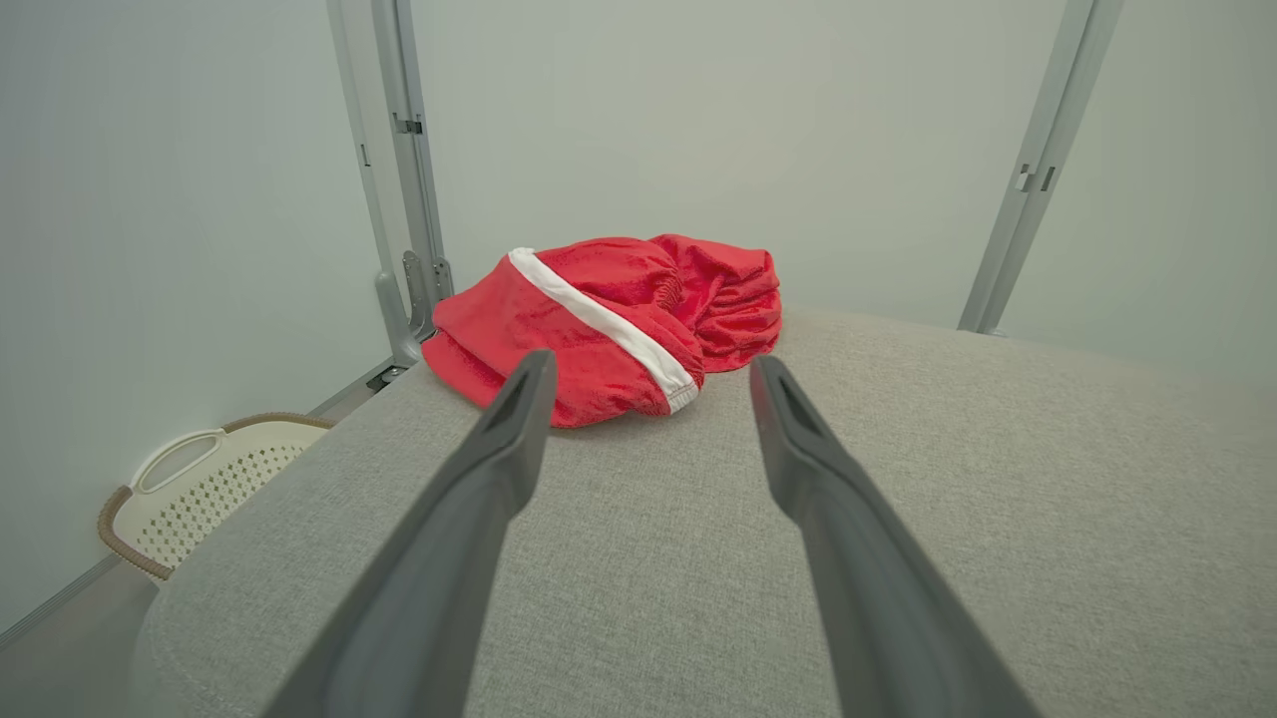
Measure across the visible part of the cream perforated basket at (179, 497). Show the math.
Actual span ≈ 21.6 cm
Edge pixels: (117, 555), (271, 413)
Span in the image = √((271 − 117)² + (555 − 413)²) = 209 px
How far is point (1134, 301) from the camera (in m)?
0.687
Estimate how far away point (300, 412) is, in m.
0.722
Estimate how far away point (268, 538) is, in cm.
25.3
